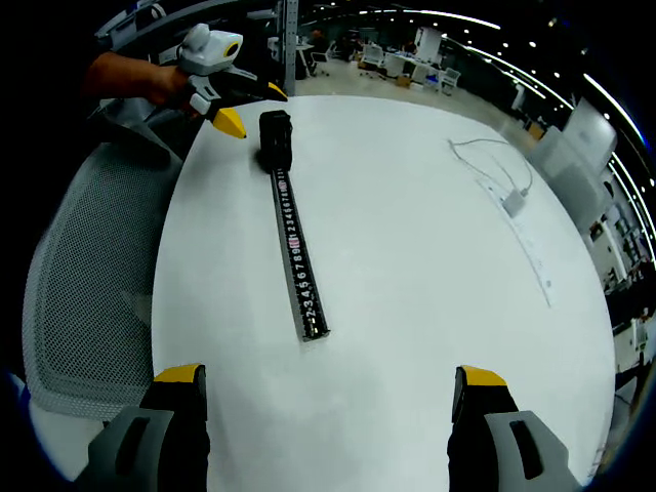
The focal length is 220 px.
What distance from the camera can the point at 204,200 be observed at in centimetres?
25.9

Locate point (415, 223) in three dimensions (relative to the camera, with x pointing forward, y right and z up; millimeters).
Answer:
(260, 107, 46)

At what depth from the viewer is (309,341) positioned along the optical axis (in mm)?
187

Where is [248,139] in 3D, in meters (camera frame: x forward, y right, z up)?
(0.330, -0.151, 0.218)

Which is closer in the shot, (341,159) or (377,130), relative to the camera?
(341,159)

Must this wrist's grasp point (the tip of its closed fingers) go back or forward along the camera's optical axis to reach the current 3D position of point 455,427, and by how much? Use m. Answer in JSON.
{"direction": "back", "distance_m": 0.064}

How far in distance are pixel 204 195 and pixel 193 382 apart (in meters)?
0.267

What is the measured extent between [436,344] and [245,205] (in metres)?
0.274

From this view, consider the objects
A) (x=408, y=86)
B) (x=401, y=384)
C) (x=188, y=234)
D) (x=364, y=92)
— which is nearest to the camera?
(x=401, y=384)

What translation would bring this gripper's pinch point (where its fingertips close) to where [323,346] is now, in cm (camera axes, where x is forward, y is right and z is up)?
(6.1, -1.2, -1.7)

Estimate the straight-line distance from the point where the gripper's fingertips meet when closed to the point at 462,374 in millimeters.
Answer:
75

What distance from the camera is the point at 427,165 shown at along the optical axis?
0.326m

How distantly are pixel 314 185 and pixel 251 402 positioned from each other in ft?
0.867

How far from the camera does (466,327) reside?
0.200 m

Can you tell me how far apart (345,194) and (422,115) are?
0.408m

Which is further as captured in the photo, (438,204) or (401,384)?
(438,204)

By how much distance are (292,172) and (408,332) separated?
0.254m

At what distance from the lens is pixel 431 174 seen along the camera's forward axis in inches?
12.37

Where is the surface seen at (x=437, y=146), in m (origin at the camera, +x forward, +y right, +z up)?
(0.366, 0.218, 0.236)

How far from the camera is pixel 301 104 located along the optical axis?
1.414 feet

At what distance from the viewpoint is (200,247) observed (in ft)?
0.735

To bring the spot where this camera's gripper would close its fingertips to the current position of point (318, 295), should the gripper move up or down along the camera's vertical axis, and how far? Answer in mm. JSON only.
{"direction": "up", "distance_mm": 29}

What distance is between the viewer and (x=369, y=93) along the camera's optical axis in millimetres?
2269

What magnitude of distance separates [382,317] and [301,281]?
86mm

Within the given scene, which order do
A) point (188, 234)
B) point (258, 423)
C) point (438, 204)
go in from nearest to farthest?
point (258, 423) < point (188, 234) < point (438, 204)

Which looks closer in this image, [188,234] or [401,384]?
[401,384]

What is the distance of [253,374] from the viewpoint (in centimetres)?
16.8
